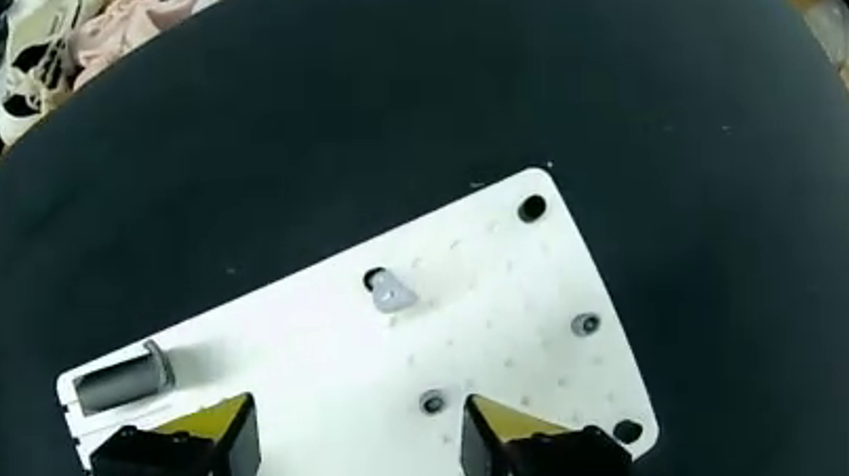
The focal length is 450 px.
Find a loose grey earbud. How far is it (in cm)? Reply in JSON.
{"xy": [392, 289], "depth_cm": 17.0}
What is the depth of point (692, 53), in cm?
22.3
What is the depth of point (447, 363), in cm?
19.4
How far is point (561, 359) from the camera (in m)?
0.19
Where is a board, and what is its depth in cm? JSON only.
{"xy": [310, 441], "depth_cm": 19.2}
